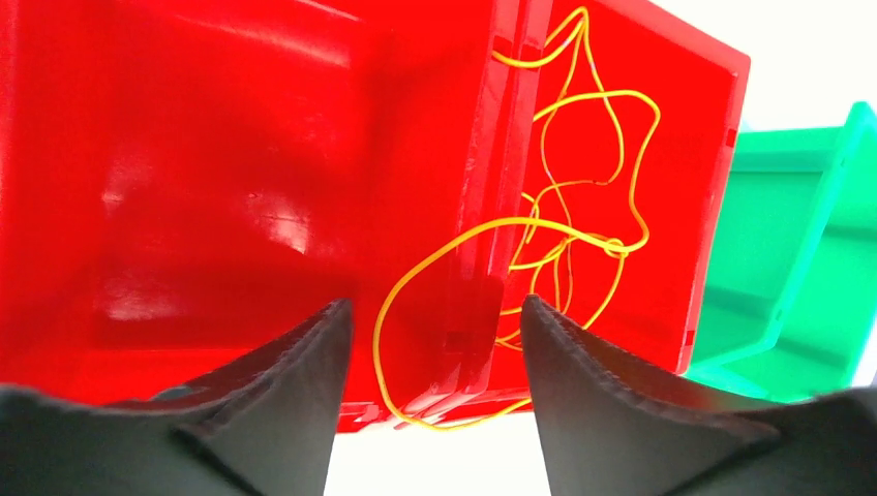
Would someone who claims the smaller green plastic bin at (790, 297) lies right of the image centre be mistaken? no
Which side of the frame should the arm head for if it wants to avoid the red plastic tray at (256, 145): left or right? right
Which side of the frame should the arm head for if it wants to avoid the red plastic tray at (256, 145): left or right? right
